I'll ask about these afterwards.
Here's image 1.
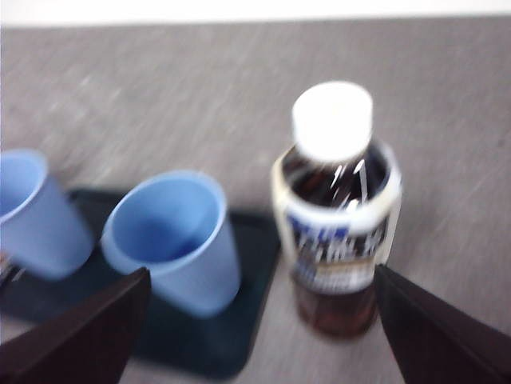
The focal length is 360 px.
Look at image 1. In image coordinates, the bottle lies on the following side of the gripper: right.
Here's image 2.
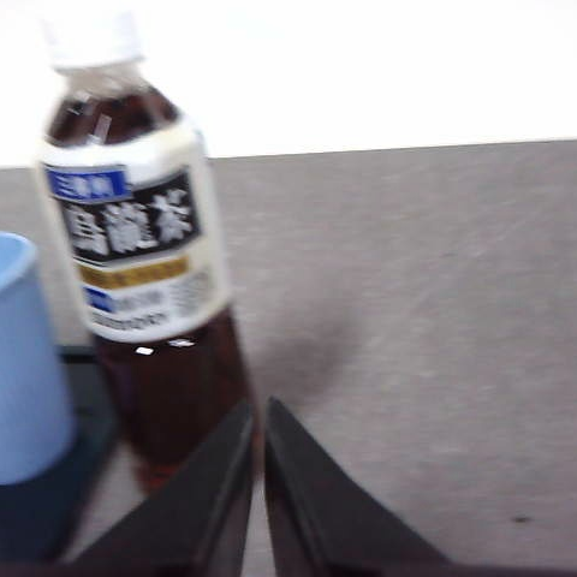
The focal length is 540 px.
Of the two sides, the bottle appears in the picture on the left.
